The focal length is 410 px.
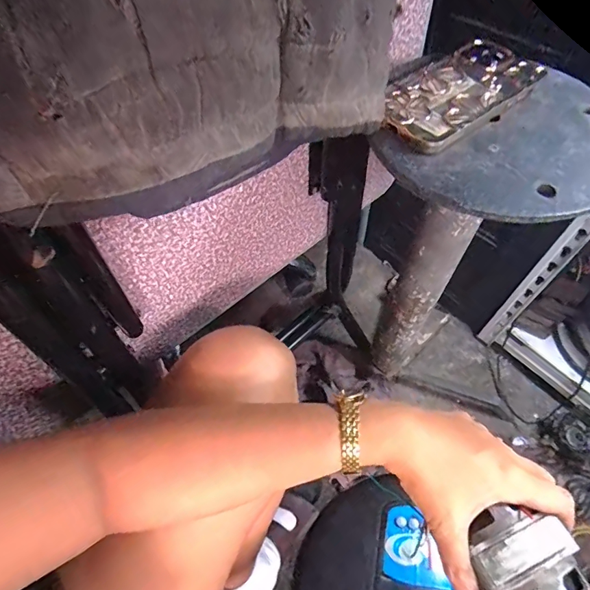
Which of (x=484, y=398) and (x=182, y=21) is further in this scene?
(x=484, y=398)

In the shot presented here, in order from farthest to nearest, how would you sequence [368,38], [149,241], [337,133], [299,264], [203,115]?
1. [299,264]
2. [149,241]
3. [337,133]
4. [368,38]
5. [203,115]

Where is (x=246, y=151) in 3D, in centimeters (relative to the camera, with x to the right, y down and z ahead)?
(-2.7, -7.9, 22.3)

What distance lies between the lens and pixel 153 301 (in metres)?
0.406

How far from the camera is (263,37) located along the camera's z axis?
0.206 meters

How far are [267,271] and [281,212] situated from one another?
0.278ft

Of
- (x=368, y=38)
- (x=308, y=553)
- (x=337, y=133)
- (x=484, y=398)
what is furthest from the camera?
(x=484, y=398)

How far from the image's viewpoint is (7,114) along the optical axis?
157 mm

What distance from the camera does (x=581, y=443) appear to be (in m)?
0.694

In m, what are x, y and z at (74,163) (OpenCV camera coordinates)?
(-0.095, -0.057, 0.176)

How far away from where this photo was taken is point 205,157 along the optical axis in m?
0.199

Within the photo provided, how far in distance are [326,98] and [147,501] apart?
29.0 centimetres

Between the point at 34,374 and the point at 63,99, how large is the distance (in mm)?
283

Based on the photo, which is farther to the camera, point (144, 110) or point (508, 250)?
point (508, 250)

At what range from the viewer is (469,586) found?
266mm

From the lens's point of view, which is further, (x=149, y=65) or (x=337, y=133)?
(x=337, y=133)

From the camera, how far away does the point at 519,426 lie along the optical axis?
751mm

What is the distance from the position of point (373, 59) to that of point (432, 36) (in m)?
0.275

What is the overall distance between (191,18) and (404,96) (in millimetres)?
215

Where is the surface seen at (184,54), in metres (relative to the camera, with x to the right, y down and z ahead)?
(-0.048, -0.105, 0.176)

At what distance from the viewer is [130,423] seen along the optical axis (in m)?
0.301

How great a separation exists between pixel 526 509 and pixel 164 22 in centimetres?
36.1

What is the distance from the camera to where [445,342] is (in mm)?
838
